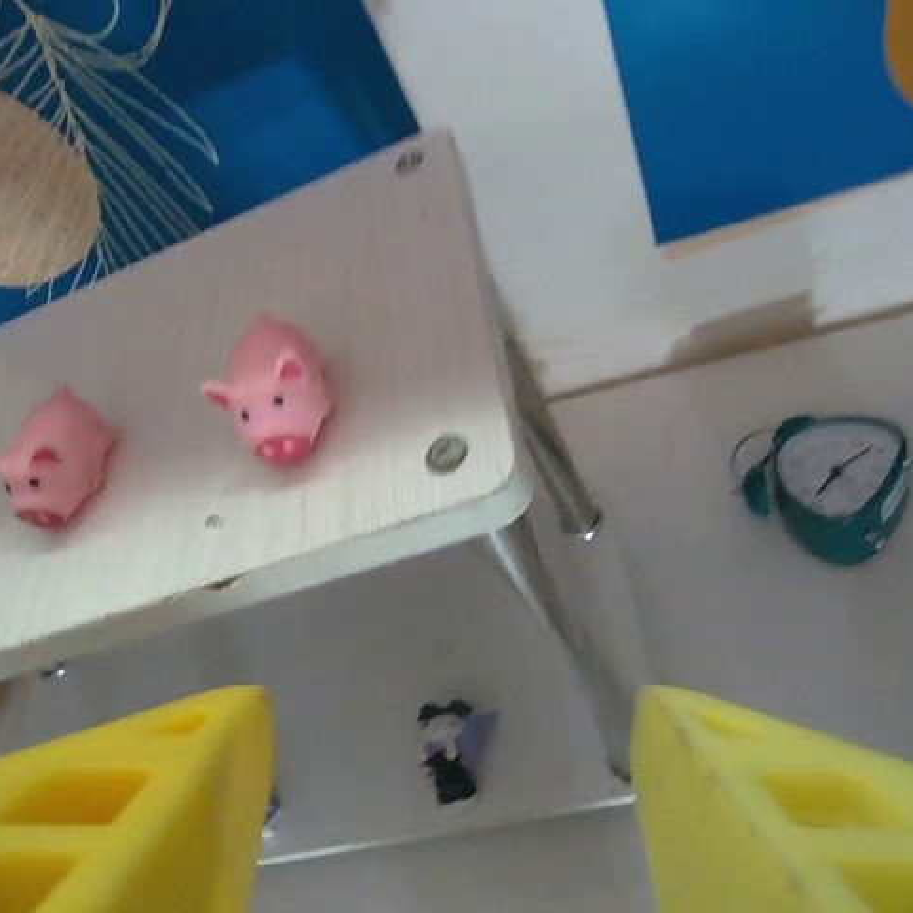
- the pink pig at column 56, row 465 depth value: 9.7 inches.
- the pink pig at column 56, row 465 left/right of gripper: Left.
